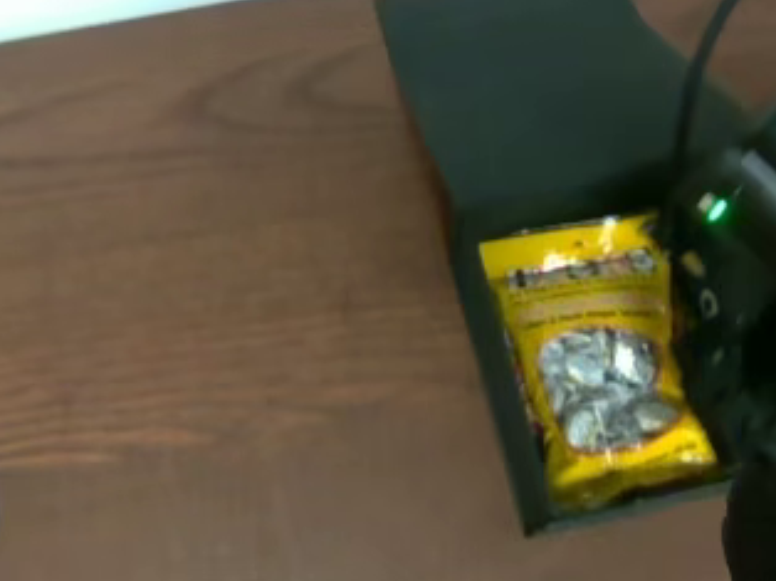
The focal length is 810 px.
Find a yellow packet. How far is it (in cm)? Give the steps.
Position in the image: (579, 278)
Endpoints: (564, 229), (642, 484)
Apparent span = sqrt((642 - 564)^2 + (484 - 229)^2) = 267 px
Real span ≈ 14.9 cm
Depth = focal length * real span / apparent span = 810 * 14.9 / 267 = 45.2 cm
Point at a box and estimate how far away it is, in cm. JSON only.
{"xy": [539, 72], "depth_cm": 58.0}
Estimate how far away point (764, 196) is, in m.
0.277
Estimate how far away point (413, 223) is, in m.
0.564
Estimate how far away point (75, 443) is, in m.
0.506
